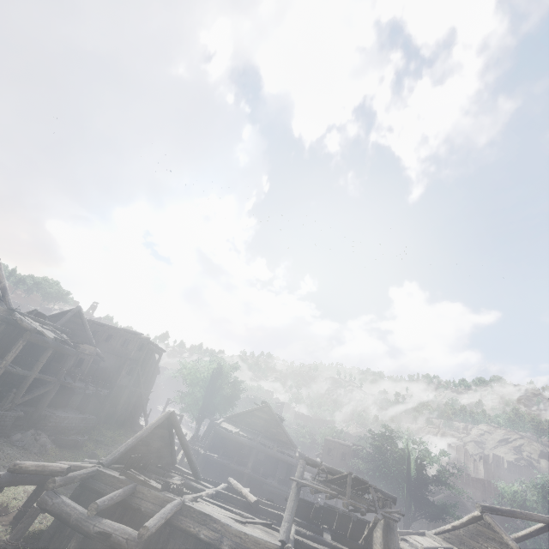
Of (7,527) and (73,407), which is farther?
(73,407)

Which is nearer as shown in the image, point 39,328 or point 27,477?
point 27,477

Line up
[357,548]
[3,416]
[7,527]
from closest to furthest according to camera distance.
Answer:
1. [7,527]
2. [357,548]
3. [3,416]

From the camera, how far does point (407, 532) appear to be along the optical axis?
18688 millimetres

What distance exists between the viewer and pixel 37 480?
41.1ft

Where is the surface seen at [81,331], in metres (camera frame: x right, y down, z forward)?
(-19.81, 5.84, 28.11)

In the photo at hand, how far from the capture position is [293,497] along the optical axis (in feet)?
43.9

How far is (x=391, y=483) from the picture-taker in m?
28.8

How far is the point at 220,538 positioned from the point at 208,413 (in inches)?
1189

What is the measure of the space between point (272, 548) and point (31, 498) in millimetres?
11332

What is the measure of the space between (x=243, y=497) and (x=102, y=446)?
48.4 ft

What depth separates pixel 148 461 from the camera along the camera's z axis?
14555mm

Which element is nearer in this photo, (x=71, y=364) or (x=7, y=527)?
(x=7, y=527)

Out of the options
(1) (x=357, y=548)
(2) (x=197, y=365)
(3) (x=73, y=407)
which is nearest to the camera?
(1) (x=357, y=548)

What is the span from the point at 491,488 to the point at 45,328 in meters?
90.4

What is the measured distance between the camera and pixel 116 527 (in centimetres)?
983

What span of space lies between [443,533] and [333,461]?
17.9 meters

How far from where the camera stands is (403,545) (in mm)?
17703

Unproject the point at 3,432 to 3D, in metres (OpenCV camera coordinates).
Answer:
(-17.44, 10.20, 17.69)

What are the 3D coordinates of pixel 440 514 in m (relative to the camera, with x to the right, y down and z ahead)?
(16.24, 23.46, 26.86)

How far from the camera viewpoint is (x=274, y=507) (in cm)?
1833

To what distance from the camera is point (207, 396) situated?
41.1m

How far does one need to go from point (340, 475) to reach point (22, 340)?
844 inches
